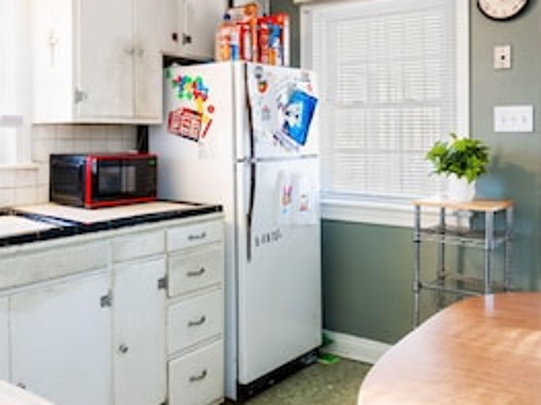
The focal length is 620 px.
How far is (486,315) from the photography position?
74.7 inches

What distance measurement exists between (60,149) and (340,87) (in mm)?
1724

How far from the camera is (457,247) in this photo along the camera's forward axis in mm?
3435

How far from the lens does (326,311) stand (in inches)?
153

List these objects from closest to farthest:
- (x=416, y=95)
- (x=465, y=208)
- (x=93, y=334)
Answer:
1. (x=93, y=334)
2. (x=465, y=208)
3. (x=416, y=95)

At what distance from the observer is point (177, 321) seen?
279 centimetres

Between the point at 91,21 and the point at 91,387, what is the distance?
1.59 meters

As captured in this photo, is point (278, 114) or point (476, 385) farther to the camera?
point (278, 114)

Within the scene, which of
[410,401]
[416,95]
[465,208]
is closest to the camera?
[410,401]

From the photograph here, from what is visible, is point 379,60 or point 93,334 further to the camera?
point 379,60

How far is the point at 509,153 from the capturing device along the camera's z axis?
129 inches

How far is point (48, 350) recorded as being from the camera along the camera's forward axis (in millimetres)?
2233

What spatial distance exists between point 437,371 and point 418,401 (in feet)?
0.59

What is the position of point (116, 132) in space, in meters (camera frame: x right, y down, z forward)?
(-0.83, -0.38, 3.25)

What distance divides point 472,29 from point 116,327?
234cm

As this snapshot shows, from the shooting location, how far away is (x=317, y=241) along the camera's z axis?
3.64 m

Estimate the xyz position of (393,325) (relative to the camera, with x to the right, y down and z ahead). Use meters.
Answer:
(0.68, 0.69, 3.66)

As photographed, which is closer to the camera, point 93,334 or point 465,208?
point 93,334

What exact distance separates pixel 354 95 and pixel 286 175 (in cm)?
79

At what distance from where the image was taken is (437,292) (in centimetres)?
349

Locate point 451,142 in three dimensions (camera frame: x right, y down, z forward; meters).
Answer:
(0.94, -0.32, 3.36)

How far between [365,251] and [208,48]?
1488mm

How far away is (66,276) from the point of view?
2280 mm
